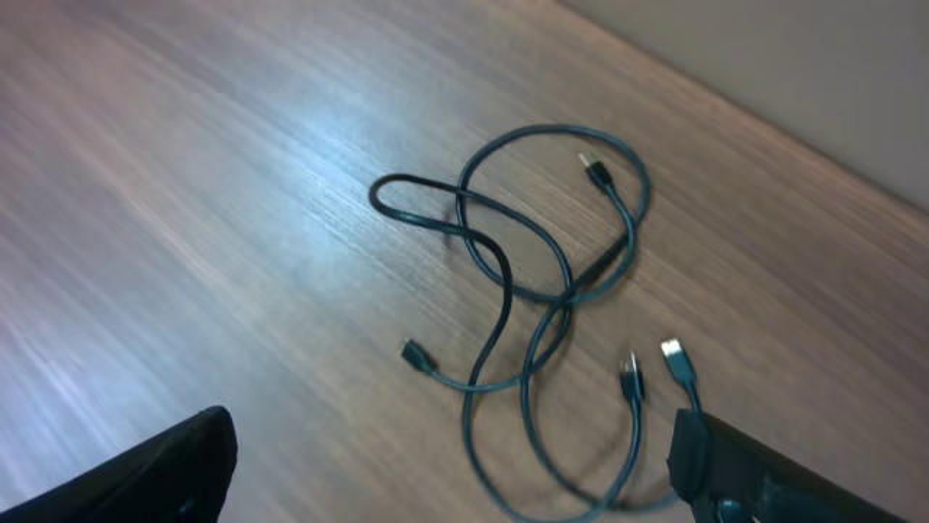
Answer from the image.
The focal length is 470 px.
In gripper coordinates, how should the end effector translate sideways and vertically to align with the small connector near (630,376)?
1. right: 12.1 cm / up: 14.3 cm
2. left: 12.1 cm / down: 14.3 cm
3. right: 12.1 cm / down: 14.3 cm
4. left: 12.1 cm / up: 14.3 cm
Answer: 3. right: 12.1 cm / down: 14.3 cm
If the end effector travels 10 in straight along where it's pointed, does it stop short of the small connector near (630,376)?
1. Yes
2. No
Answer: 2. No
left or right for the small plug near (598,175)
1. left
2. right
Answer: 2. right
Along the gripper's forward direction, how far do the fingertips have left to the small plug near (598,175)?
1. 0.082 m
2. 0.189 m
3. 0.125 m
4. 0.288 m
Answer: 4. 0.288 m
